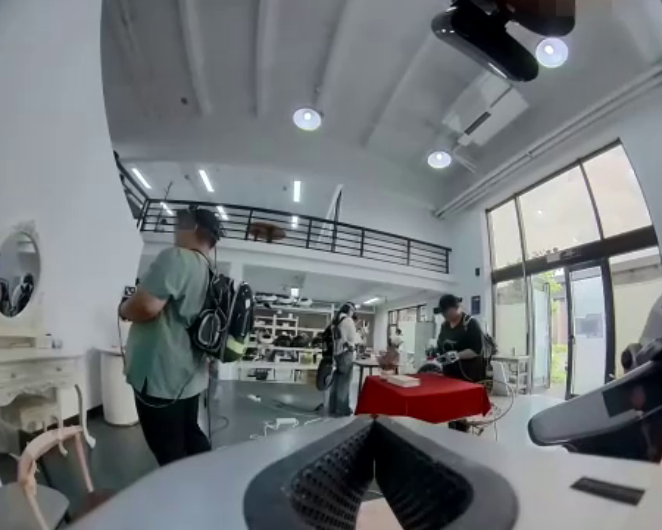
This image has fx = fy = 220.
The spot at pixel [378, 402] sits 134cm from the camera.
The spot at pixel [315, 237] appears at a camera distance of 514cm.
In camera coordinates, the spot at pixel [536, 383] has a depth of 277cm.
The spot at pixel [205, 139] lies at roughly 515cm from the camera.
